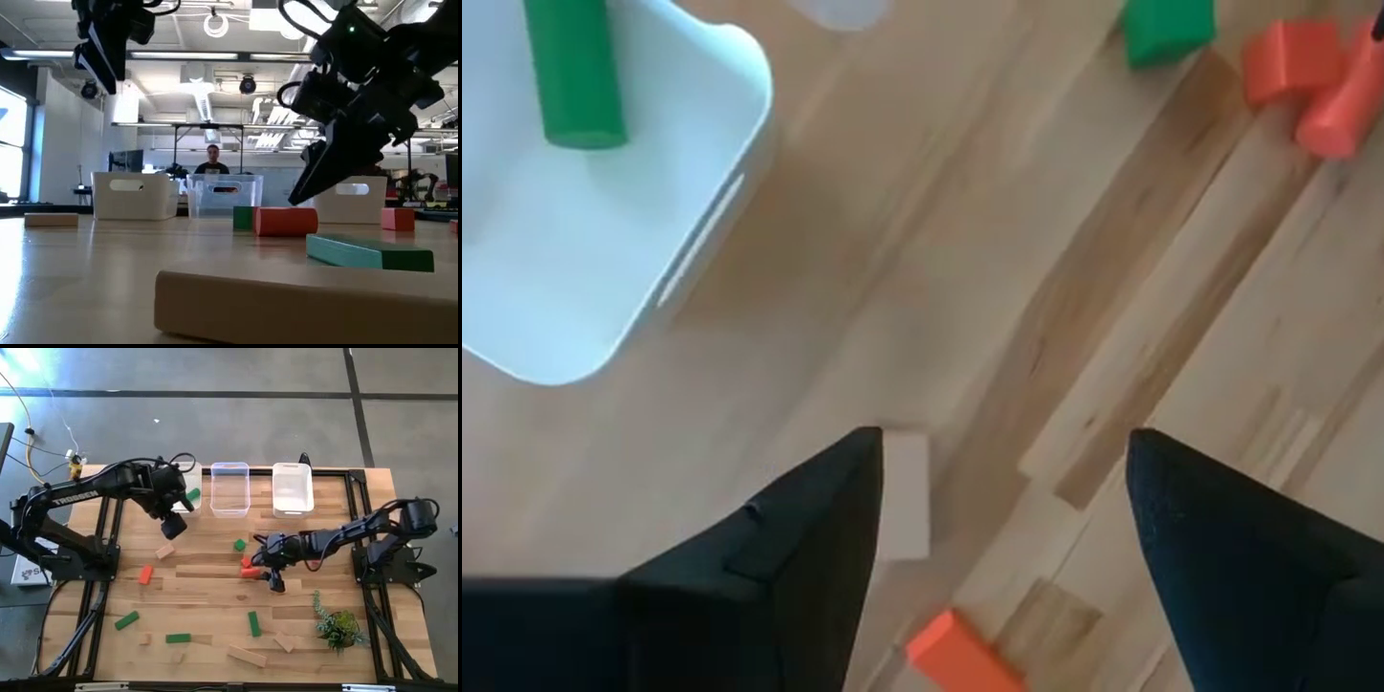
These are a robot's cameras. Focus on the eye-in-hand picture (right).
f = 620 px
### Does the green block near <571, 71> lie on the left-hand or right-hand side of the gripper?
Left.

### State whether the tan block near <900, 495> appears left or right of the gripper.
Left.

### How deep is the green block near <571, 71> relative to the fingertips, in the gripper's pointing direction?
About 17.0 centimeters.

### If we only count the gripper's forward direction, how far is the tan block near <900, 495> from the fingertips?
About 16.5 centimeters.

